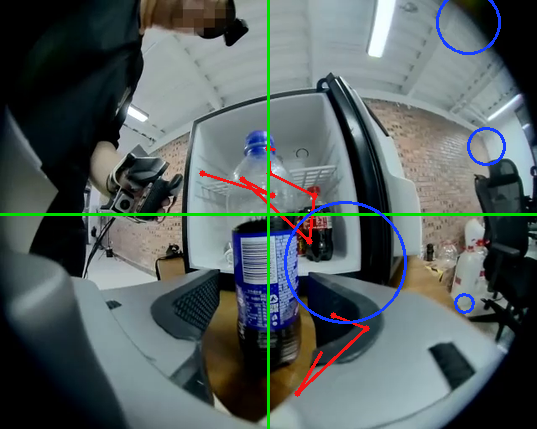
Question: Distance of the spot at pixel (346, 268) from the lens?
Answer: 208 millimeters

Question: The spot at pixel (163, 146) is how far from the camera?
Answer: 1953 millimeters

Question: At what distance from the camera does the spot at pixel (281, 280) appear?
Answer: 80 millimeters

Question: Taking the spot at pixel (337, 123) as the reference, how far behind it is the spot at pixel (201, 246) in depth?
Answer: 123 millimeters

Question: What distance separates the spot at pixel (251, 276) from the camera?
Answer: 79 millimeters

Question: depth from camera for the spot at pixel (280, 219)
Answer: 84 millimeters

